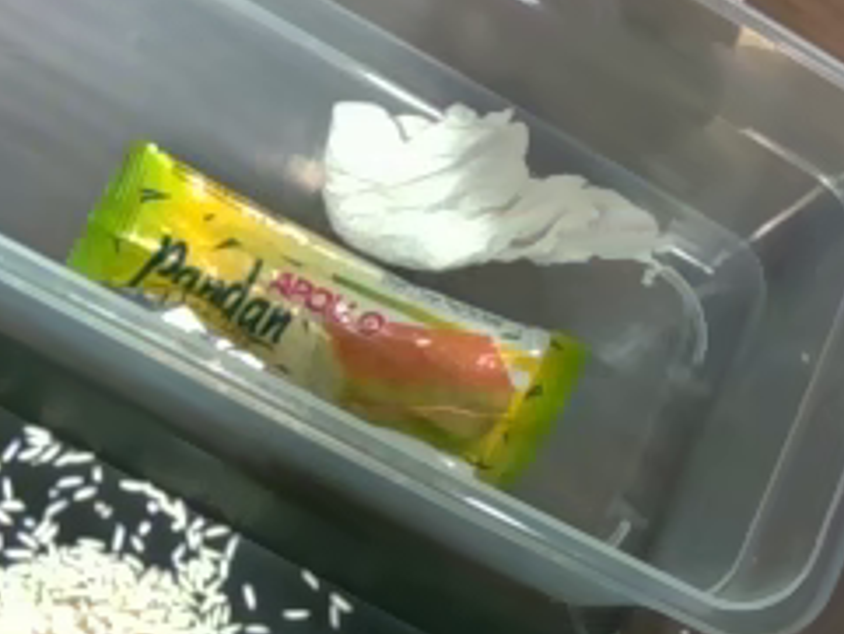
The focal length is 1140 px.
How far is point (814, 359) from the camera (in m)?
0.282
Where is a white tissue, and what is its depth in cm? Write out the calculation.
Position in the image: (436, 201)
Edges: (323, 183), (617, 194)
Apparent span = sqrt((617 - 323)^2 + (194 - 183)^2) = 294 px
Real span ≈ 8.3 cm
Depth = focal length * real span / apparent span = 1140 * 8.3 / 294 = 32.2 cm
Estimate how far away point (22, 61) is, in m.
0.319
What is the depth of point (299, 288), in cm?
30.8
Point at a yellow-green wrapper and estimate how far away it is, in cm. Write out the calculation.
Position in the image: (414, 359)
Edges: (105, 197), (556, 422)
Apparent span = sqrt((556 - 105)^2 + (422 - 197)^2) = 504 px
Real span ≈ 13.4 cm
Depth = focal length * real span / apparent span = 1140 * 13.4 / 504 = 30.3 cm
